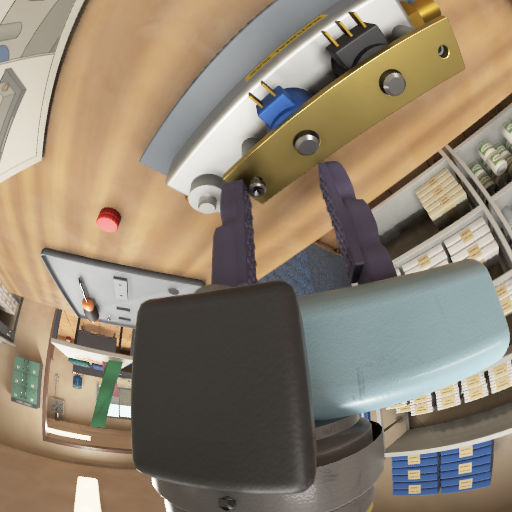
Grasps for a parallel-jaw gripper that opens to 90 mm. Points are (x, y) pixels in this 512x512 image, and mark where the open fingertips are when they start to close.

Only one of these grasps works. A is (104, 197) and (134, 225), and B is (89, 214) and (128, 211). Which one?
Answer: B

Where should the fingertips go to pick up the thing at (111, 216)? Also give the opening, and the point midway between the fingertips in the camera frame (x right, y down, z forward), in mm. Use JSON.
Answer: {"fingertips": [[90, 209], [128, 224]], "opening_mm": 48, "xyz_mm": [-162, -43, 227]}

